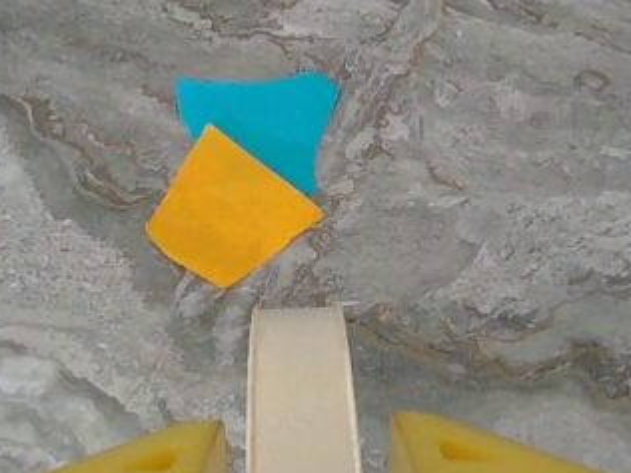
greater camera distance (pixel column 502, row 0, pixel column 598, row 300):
pixel column 502, row 0
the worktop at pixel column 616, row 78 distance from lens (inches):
13
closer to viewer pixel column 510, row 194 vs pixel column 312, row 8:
pixel column 510, row 194
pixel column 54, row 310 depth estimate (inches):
12
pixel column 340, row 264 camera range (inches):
12
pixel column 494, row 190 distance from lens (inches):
12
